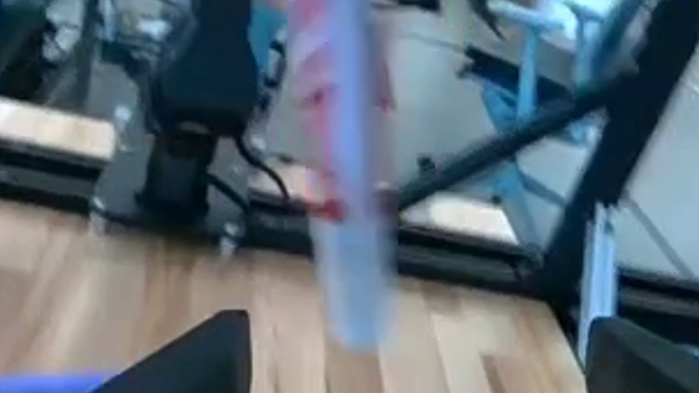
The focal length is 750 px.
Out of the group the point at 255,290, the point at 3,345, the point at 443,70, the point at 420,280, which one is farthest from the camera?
the point at 443,70

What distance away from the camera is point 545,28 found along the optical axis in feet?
8.718

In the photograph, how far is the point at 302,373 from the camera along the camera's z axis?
1.753 ft

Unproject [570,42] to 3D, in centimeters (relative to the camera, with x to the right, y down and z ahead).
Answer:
(76.0, -52.7, 257.3)

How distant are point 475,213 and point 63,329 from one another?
1.554ft

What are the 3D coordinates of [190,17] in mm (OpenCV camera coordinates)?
(-117, -132, 560)

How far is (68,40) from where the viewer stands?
2557 millimetres

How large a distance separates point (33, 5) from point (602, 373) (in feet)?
7.278

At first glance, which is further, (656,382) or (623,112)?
(623,112)

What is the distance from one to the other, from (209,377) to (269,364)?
46.6 centimetres

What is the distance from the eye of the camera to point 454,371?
22.99 inches

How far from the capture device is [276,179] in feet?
2.339

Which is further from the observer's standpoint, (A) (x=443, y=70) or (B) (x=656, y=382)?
(A) (x=443, y=70)

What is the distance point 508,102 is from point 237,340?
277.0 cm

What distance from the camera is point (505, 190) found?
285.6cm

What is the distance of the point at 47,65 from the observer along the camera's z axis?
241.0 cm

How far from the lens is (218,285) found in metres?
0.601
